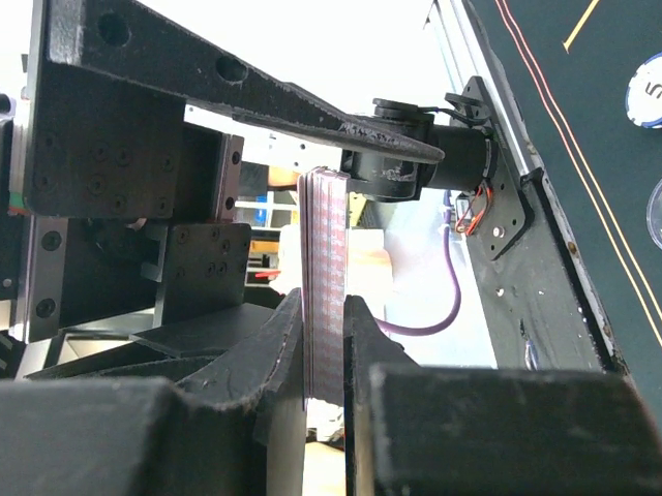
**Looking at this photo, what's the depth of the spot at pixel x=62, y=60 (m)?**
Approximately 0.107 meters.

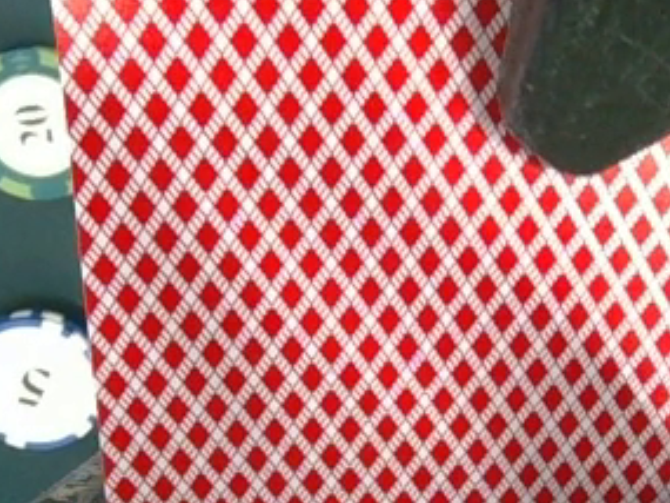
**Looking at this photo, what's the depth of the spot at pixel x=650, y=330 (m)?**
Approximately 0.103 meters.

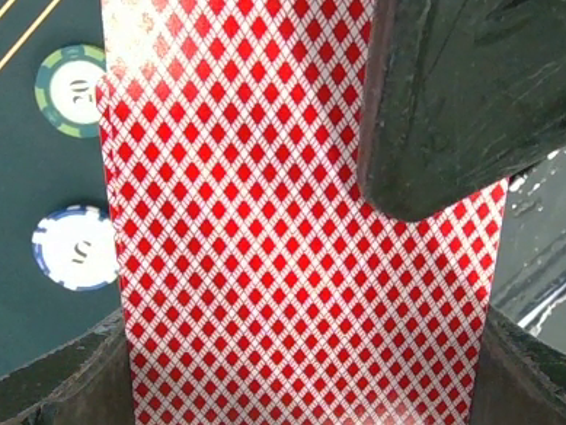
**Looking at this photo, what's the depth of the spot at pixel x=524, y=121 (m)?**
Approximately 0.079 meters.

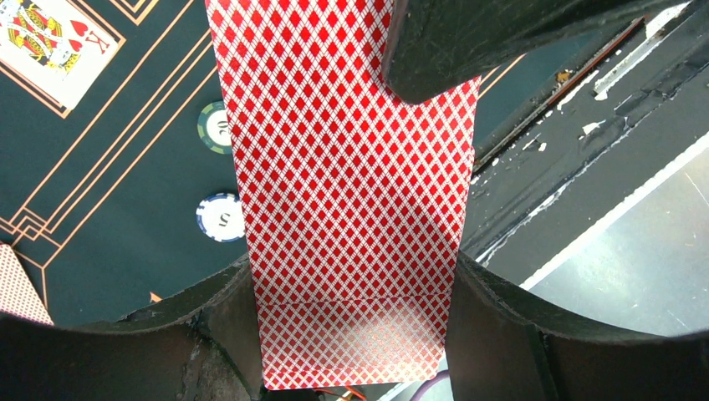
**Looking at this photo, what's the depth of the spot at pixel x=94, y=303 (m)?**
Approximately 0.320 meters.

